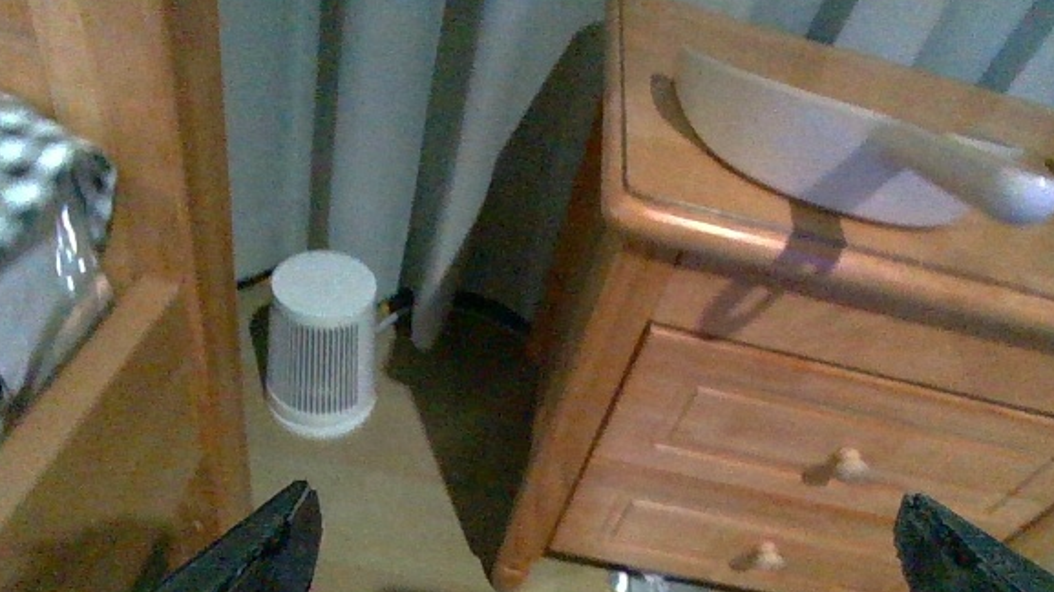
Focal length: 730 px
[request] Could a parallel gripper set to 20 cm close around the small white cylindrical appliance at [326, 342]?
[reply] Yes
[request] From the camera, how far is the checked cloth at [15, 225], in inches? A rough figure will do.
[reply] 12 in
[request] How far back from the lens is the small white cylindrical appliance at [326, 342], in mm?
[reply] 765 mm
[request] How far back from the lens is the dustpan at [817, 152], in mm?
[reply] 415 mm
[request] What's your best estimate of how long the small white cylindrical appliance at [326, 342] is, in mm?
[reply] 217 mm
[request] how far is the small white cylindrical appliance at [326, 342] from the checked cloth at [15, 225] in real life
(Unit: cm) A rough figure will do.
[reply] 46 cm
